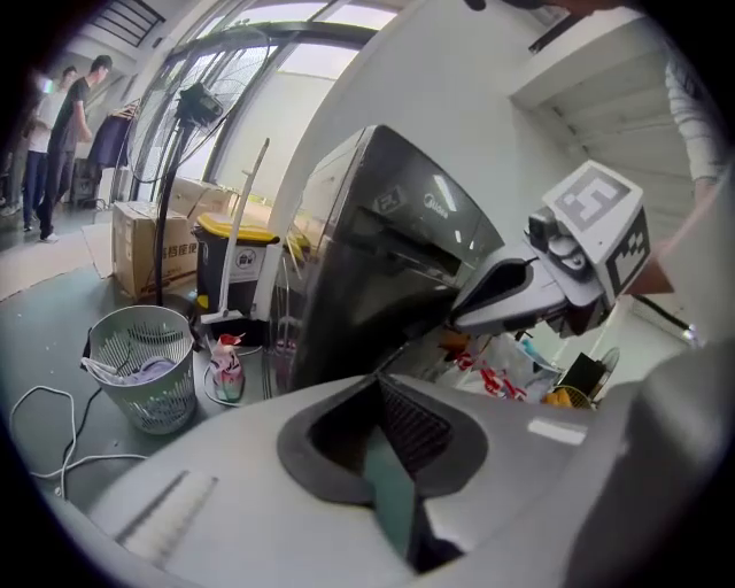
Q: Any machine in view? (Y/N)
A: Y
